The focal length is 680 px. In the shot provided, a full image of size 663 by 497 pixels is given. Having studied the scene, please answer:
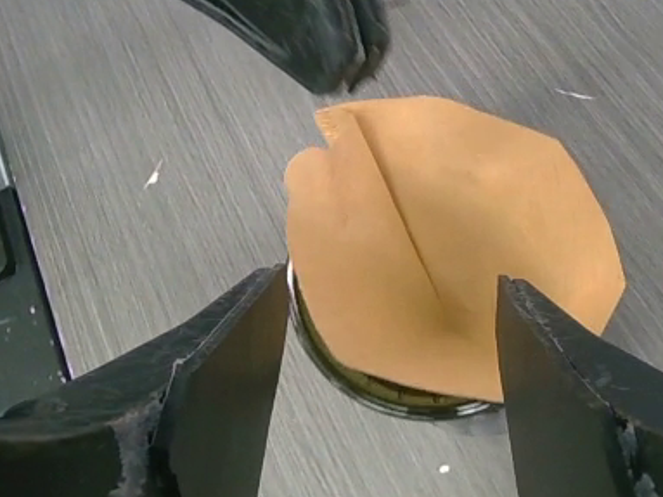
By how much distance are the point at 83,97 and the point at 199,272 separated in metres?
0.182

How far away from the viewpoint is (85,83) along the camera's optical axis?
533 mm

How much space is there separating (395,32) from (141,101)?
19.5 centimetres

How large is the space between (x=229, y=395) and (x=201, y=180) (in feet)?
1.254

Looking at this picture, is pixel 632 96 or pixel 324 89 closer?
pixel 324 89

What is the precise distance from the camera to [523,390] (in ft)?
0.381

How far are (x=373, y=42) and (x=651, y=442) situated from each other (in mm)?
111

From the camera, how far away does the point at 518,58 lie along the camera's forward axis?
432 millimetres

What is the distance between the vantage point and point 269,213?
45.2 cm

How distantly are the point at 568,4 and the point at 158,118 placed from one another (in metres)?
0.300

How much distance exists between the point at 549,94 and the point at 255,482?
1.161ft

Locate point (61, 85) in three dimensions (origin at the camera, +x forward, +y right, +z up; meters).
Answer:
(0.540, -0.208, 0.127)

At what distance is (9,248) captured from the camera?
502mm

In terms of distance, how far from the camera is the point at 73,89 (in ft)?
1.756

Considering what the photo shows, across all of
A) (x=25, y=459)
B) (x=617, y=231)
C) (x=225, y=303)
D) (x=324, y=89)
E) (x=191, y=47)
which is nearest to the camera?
(x=25, y=459)

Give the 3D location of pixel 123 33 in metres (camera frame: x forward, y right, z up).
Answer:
(0.537, -0.161, 0.168)

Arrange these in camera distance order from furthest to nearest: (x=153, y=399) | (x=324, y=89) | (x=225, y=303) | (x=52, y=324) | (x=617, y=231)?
(x=52, y=324) > (x=617, y=231) > (x=324, y=89) > (x=225, y=303) > (x=153, y=399)

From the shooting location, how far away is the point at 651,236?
0.374 metres

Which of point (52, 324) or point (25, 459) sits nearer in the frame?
point (25, 459)

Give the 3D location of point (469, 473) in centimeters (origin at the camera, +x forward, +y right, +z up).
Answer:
(36.9, 7.6, -12.2)

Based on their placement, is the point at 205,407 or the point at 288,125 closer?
the point at 205,407

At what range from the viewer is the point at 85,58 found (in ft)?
1.775

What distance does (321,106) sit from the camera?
18.30 inches
